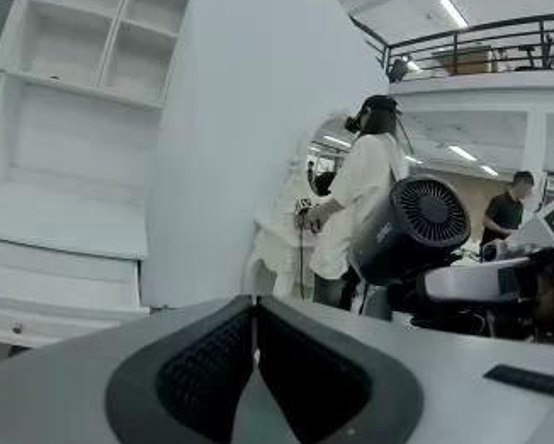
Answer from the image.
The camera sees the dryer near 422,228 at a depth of 19.0 centimetres.
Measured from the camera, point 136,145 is 114.9 centimetres away.
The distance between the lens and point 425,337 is 7.5 centimetres.
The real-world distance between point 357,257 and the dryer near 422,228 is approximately 8.5 centimetres.
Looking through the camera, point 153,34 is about 86.8 centimetres away.
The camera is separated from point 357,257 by 26.3 centimetres.
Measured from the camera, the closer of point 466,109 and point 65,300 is point 65,300.
